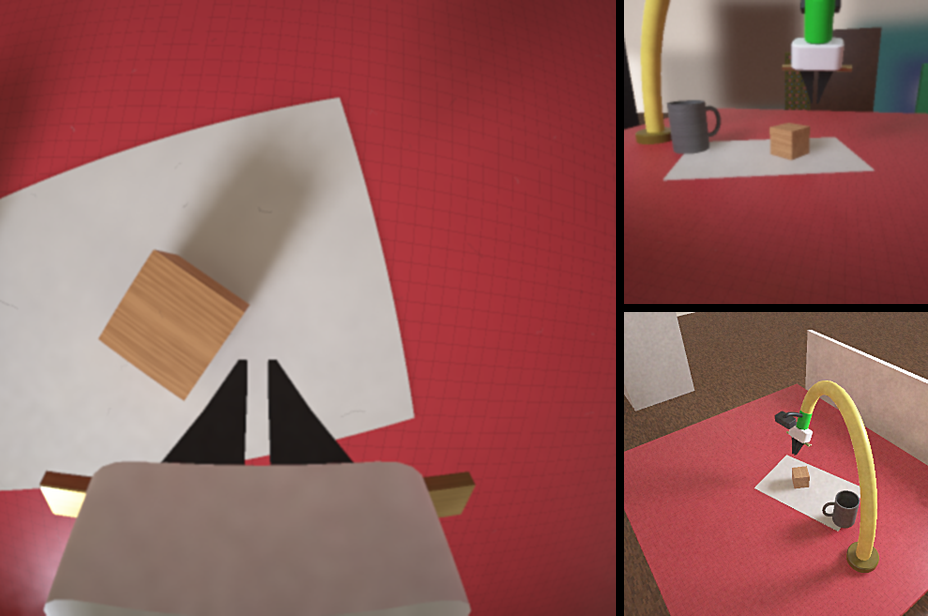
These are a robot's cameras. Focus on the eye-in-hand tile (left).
I want to know how far the block at <172, 321> is from the camera. Answer: 7.5in
Do you think the surface at <464, 318> or the surface at <209, 301> is closer to the camera? Answer: the surface at <209, 301>
Is the camera more than 20in away from the surface at <398, 138>? Write 1 for yes and 0 for no. Answer: 0
